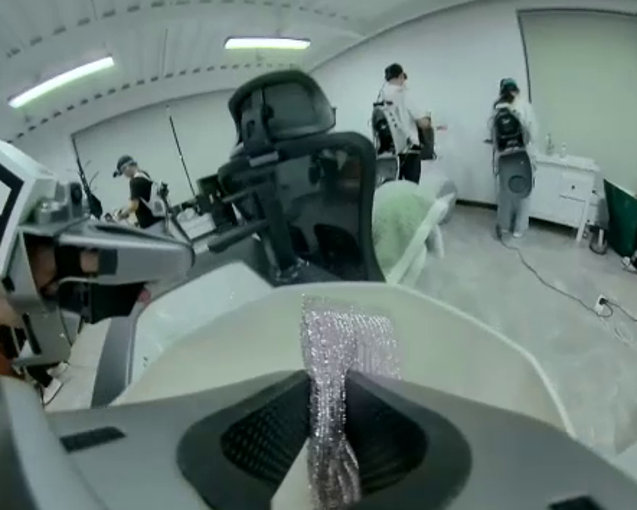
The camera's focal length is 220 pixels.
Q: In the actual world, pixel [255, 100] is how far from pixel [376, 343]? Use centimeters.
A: Roughly 61.8 cm in a straight line.
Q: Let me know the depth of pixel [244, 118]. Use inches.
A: The depth is 19.1 in.
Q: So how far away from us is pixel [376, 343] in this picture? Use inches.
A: Estimated at 4.1 in.
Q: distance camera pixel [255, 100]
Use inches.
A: I'd estimate 19.2 in.
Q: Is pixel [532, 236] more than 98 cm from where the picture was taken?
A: Yes.
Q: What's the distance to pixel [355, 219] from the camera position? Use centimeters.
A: It's about 63.2 cm away.
